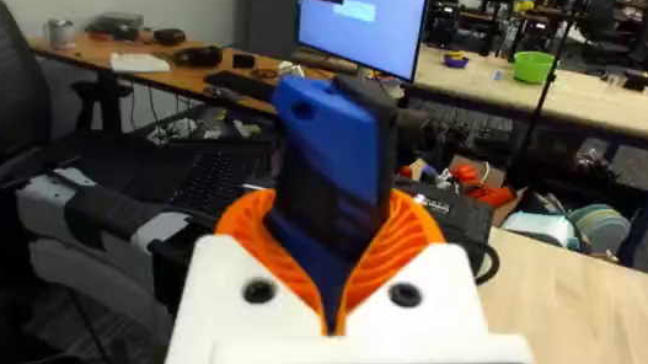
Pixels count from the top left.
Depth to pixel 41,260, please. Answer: Looks like 0.5 metres.
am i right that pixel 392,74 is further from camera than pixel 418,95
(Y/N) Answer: N.
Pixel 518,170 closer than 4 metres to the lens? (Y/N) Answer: Y.
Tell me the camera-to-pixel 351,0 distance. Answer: That's 1.5 metres.
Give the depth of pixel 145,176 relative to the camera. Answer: Somewhere near 0.9 metres.
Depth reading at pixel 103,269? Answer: 0.4 metres from the camera.
